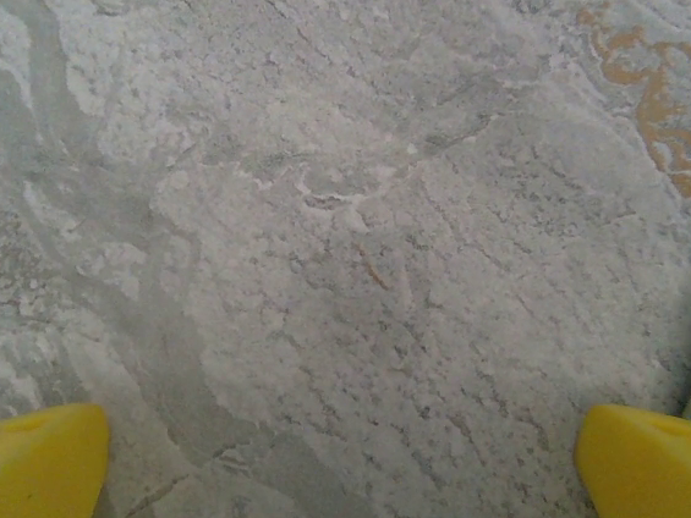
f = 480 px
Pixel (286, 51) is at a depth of 99 mm.
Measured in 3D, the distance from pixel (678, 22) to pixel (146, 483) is 143 mm.
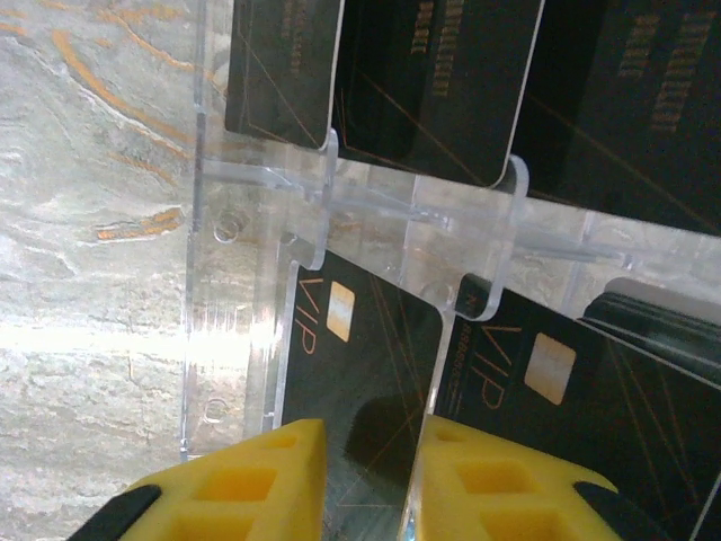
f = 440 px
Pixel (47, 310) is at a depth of 125 mm.
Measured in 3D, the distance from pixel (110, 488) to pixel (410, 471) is 121 mm.
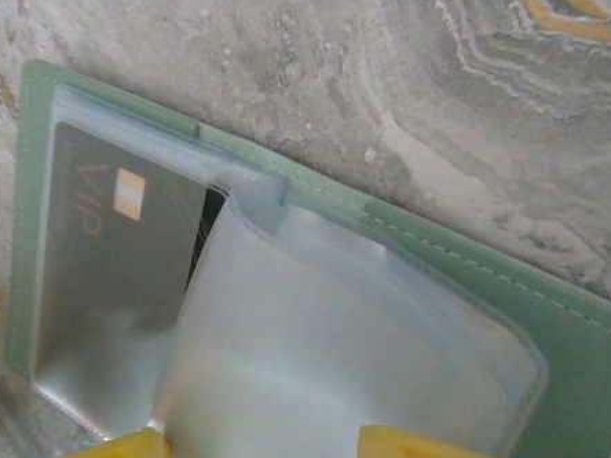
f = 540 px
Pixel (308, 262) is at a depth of 101 mm.
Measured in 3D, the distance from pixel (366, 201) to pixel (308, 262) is 19 mm.
